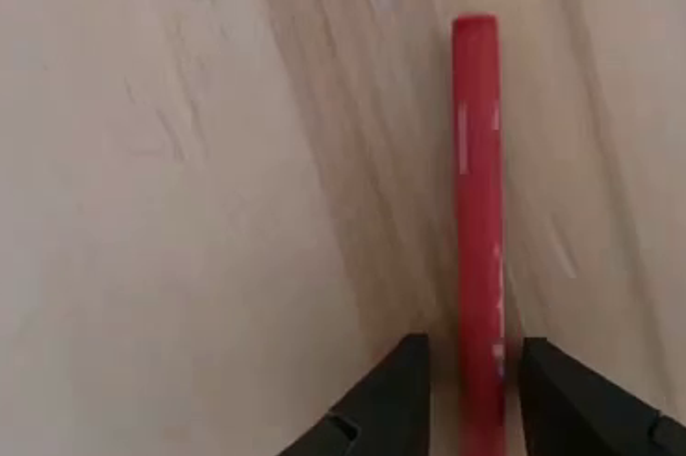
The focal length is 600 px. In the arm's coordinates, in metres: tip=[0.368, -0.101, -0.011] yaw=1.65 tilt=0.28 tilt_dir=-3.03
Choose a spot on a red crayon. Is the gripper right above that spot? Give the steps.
Red crayon: pixel (477, 238)
Spot straight below the gripper: (482, 363)
Error right in the picture ≈ -0.002 m
Error up in the picture ≈ 0.023 m
Picture right, in the arm's axes = (cos(yaw), sin(yaw)) = (cos(1.65), sin(1.65)) = (-0.079, 0.997)
Picture up, in the arm's axes = (-sin(yaw), cos(yaw)) = (-0.997, -0.079)
Move = error right * picture right + error up * picture up = -0.002 * (-0.079, 0.997) + 0.023 * (-0.997, -0.079) = (-0.023, -0.004) m
New position = tip + move = (0.368, -0.101) + (-0.023, -0.004) = (0.345, -0.105) m
Length of the move = sqrt((-0.023)^2 + (-0.004)^2) = 0.023 m
Lined up (within 0.02 m)? 0.023 >= 0.02, so no
